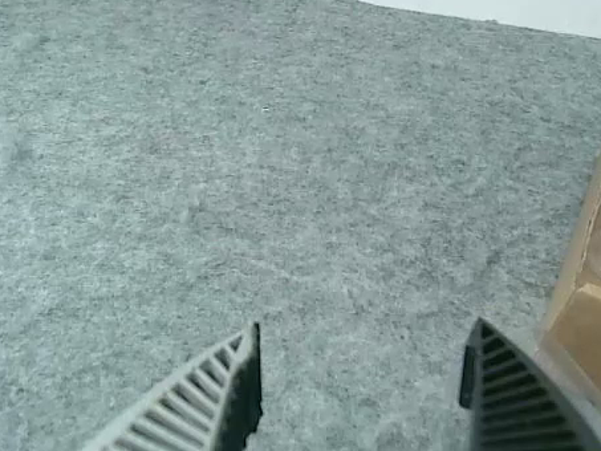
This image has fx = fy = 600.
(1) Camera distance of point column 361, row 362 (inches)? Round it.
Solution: ~10 inches
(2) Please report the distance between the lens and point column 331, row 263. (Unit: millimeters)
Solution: ~285 millimeters
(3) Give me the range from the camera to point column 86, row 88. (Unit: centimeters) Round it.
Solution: ~37 centimeters
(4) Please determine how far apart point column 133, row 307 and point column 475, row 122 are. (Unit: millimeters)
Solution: ~216 millimeters
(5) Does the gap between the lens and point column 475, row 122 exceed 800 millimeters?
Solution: nope
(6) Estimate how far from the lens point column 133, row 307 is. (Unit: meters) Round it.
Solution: ~0.27 meters
